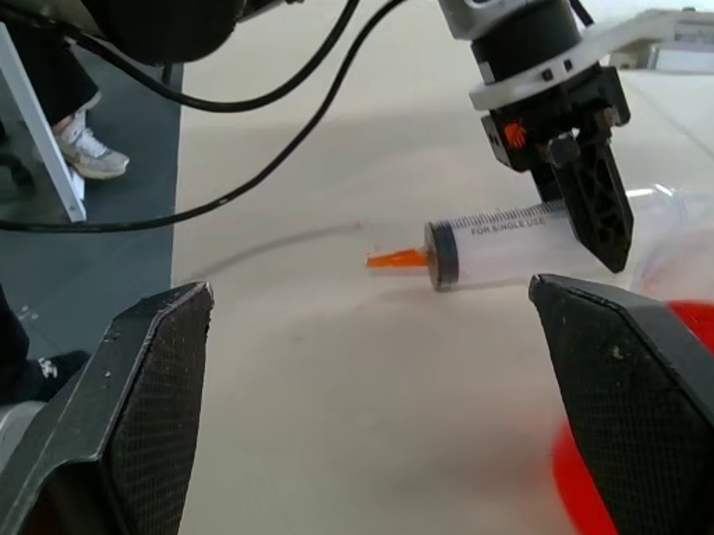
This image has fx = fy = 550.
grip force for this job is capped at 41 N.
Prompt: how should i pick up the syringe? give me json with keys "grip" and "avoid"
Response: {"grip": "hold it gently around the middle of the barrel", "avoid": "squeezing hard or pressing on the tip"}

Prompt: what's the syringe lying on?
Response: a pale tabletop

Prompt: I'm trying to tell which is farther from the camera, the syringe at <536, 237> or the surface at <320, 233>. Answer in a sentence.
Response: I'd go with the surface at <320, 233>.

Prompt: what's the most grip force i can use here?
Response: 41 N

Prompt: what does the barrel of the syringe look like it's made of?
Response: it looks like clear plastic.

